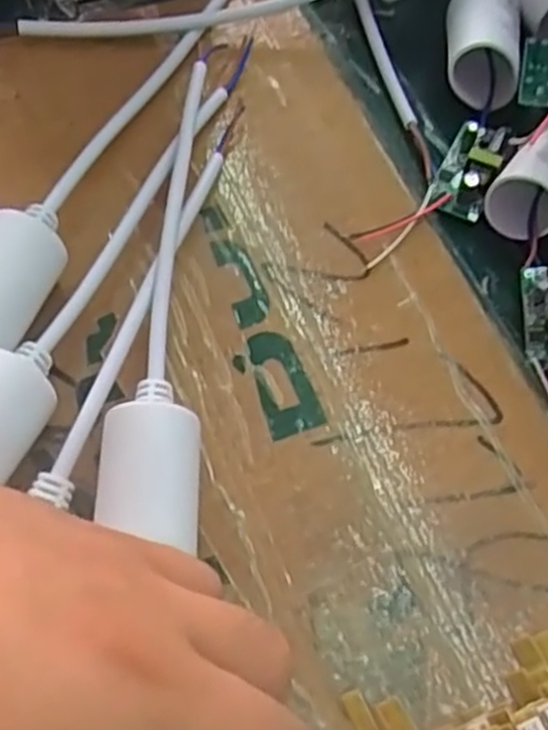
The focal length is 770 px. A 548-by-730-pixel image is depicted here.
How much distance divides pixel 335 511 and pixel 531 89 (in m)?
0.169

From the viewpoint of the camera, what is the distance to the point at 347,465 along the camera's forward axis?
0.238 meters

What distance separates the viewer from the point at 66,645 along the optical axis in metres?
0.138

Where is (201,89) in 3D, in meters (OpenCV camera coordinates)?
(-0.027, -0.101, 0.288)

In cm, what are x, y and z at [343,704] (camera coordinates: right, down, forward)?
(1.9, 9.3, 20.6)

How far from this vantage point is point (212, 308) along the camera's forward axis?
257mm

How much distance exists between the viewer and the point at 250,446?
0.238m

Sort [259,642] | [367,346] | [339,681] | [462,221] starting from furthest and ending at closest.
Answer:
[462,221] > [367,346] > [339,681] > [259,642]

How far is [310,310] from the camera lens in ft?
0.856

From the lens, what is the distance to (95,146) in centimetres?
27.2

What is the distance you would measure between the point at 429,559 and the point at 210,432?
0.251 ft

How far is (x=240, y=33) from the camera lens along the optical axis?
0.307 metres

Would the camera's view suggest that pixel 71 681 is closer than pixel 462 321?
Yes

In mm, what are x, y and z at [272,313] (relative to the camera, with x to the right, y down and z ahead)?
(-1, -17, 259)

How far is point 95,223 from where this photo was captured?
0.896ft

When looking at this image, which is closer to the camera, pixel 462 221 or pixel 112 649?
pixel 112 649

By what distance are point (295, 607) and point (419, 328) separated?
0.338 ft

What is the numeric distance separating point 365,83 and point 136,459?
0.186 meters

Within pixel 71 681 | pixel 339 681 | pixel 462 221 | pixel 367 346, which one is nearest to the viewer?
pixel 71 681

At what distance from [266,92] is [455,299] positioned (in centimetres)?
11.0

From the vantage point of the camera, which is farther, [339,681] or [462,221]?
[462,221]

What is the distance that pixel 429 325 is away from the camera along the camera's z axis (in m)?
0.263

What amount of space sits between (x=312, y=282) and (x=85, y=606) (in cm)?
15.2
